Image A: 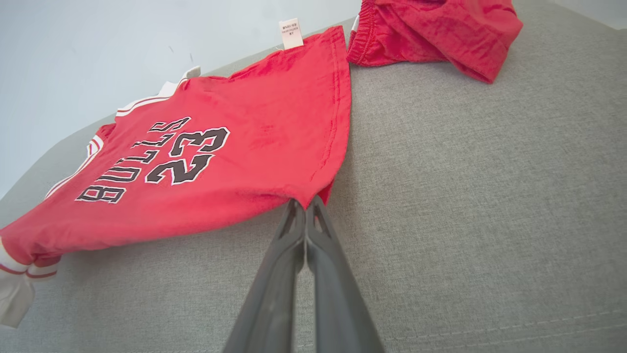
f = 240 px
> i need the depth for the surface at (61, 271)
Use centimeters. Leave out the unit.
25.9
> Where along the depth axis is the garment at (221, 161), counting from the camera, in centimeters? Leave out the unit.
23.8
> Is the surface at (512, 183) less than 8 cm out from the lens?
No
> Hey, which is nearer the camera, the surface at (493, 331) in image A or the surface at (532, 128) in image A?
surface at (493, 331) in image A
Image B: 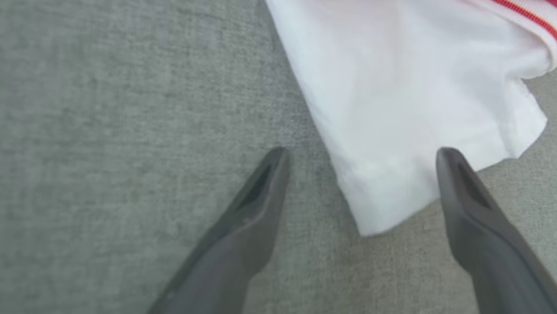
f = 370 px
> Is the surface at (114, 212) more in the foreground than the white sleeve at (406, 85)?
Yes
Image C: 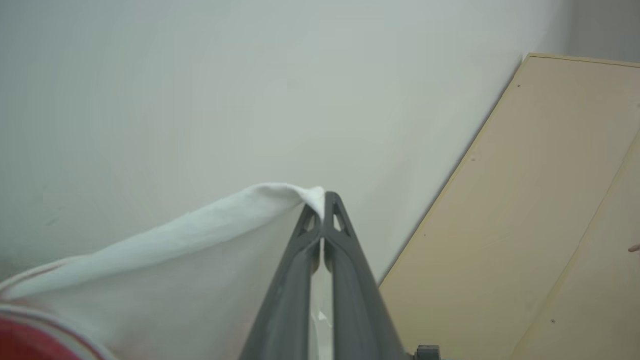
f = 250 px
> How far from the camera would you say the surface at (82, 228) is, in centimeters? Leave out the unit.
41.9
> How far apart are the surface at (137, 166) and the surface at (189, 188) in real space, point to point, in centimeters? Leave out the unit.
10.2
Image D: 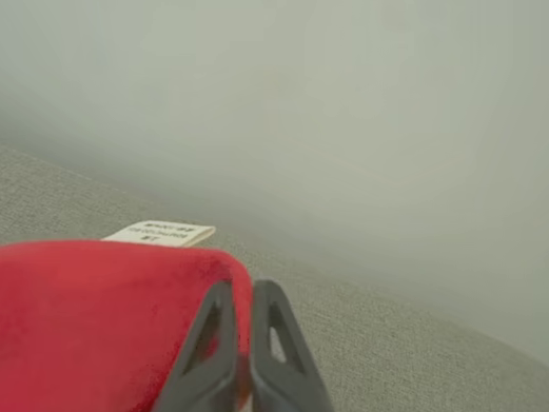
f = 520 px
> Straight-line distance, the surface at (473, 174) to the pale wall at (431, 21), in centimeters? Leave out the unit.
10.9
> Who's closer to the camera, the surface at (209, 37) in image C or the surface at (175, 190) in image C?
surface at (209, 37) in image C
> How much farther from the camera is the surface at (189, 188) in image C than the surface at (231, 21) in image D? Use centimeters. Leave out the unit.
16.4
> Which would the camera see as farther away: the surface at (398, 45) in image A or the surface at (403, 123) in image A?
surface at (398, 45) in image A
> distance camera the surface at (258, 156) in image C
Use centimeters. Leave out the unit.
44.9
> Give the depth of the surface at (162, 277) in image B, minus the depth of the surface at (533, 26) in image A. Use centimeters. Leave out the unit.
-14.4
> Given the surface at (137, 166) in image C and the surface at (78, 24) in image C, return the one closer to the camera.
surface at (78, 24) in image C
